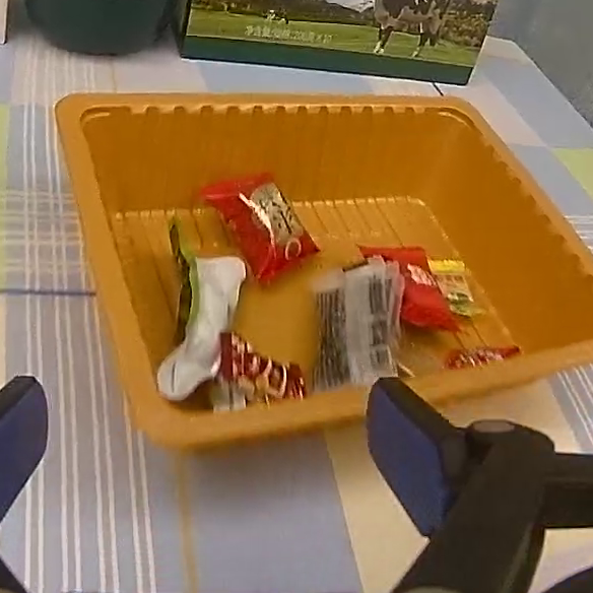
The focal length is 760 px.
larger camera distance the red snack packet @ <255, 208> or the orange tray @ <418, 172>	orange tray
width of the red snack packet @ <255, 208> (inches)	1.4
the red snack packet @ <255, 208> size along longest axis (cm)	5.6
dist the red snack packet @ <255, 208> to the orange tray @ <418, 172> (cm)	14.1
